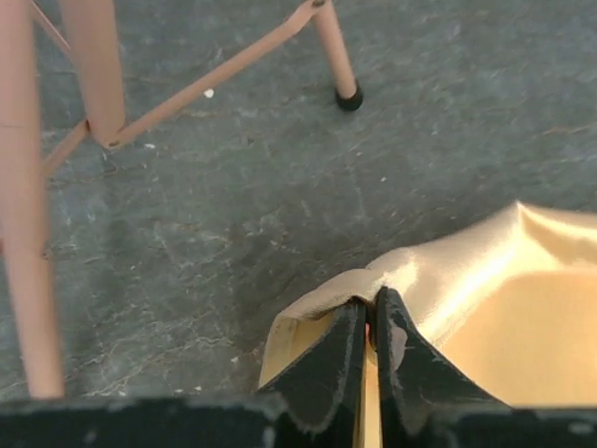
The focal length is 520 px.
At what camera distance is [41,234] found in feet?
0.593

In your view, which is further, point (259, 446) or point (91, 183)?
point (91, 183)

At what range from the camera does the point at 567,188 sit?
432 mm

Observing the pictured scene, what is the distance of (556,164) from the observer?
0.436 metres

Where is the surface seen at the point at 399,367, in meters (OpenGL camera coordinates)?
(0.017, -0.025, -0.089)

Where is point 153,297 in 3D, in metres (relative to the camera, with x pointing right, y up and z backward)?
(-0.085, -0.044, -0.327)

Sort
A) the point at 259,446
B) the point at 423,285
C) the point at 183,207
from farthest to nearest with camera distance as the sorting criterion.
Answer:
the point at 183,207
the point at 423,285
the point at 259,446

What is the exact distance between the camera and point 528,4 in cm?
48.1

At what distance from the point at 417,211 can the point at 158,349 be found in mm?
202

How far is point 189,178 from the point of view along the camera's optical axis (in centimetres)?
35.2

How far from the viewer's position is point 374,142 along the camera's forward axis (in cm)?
39.5

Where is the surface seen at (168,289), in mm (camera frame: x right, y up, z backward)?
(-76, -40, -330)

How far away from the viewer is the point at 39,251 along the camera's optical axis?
0.186 metres

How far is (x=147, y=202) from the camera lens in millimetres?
342

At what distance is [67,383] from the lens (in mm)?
305

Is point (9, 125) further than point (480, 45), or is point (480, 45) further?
point (480, 45)

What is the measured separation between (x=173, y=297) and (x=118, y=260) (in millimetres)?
38

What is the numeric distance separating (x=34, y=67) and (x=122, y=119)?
0.162 meters

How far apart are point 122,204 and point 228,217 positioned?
6.3cm

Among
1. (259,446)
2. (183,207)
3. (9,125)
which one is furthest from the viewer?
(183,207)

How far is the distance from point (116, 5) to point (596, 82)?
0.423 meters

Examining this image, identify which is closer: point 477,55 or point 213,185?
point 213,185

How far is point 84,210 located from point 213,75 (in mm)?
122
